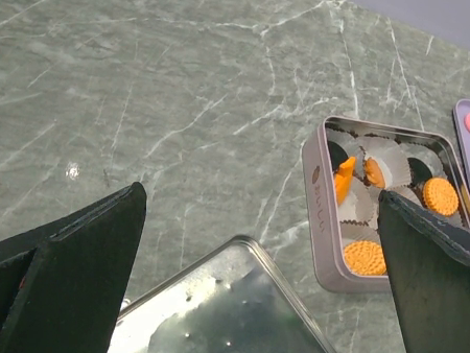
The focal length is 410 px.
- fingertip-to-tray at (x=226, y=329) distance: 10.1 inches
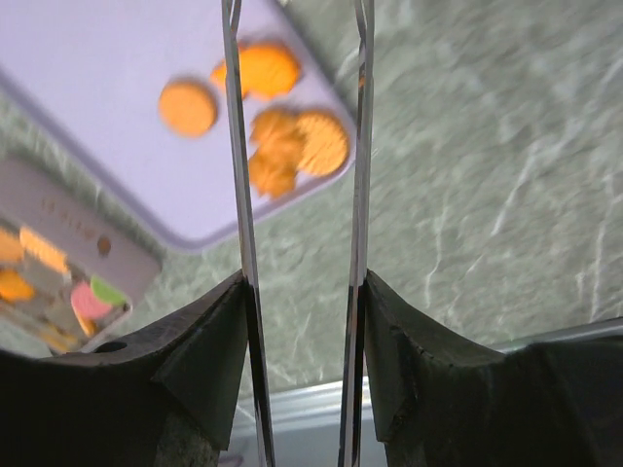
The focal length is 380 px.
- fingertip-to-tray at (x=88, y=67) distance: 10.1 inches
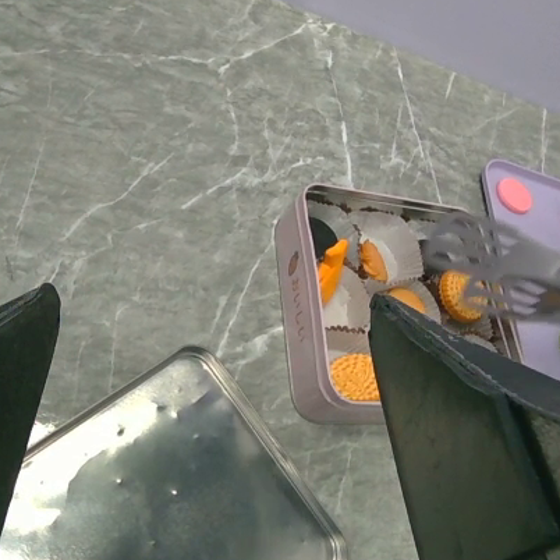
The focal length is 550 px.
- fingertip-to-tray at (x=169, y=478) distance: 9.9 inches
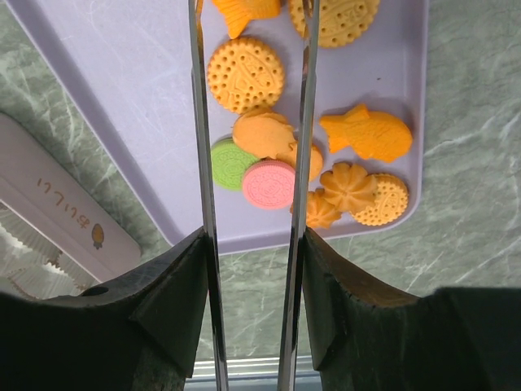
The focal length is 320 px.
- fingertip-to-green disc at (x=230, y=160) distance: 3.9 inches
